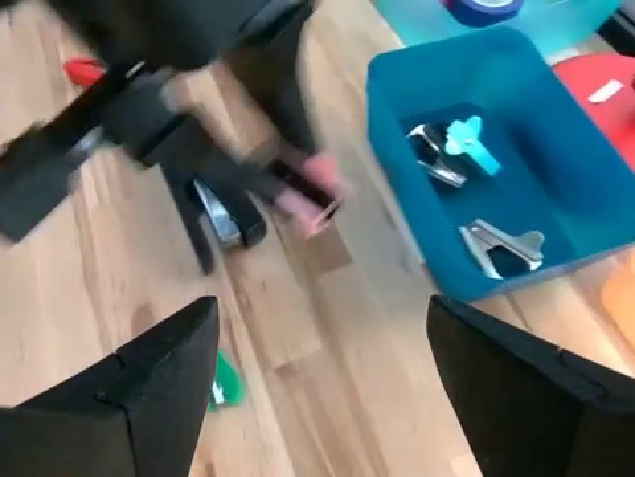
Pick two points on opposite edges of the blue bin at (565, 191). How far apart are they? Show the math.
Physical size ≈ 13.4 cm
Edges: (399, 201), (584, 113)
Size in the image = √((584 - 399)² + (201 - 113)²) = 205 px
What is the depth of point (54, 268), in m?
0.317
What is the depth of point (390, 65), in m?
0.320
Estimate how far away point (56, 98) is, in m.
0.394
